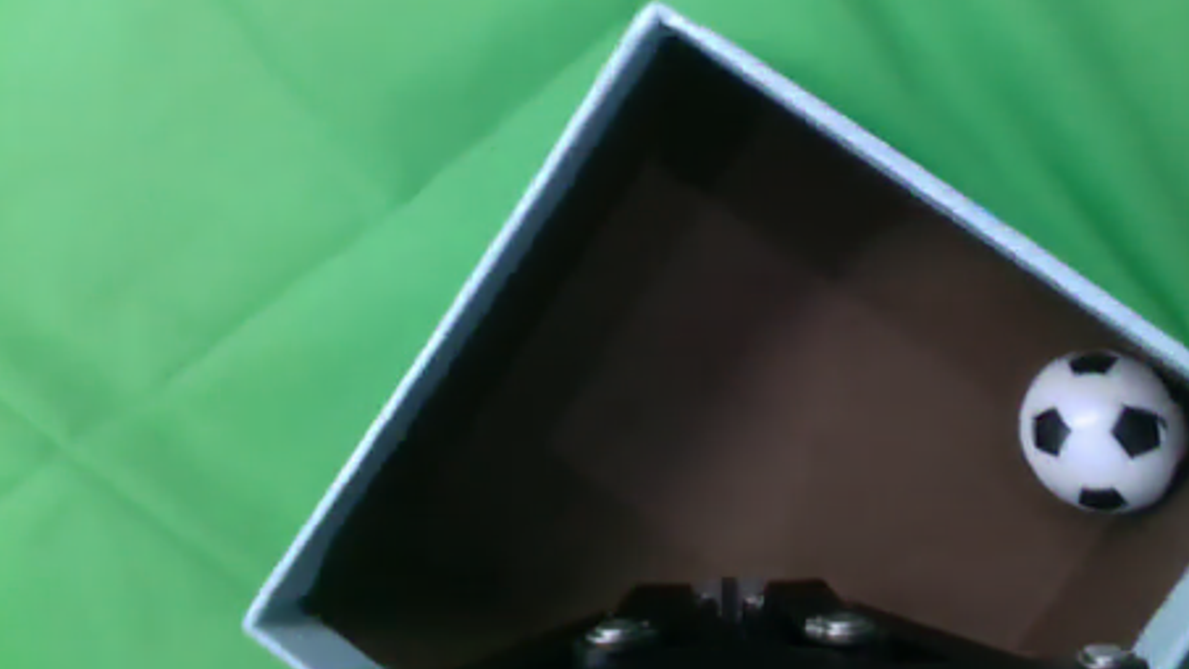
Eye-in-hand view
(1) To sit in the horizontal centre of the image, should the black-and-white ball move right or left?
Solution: left
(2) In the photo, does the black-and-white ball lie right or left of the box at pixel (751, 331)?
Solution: right
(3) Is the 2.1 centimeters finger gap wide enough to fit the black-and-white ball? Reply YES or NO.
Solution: NO
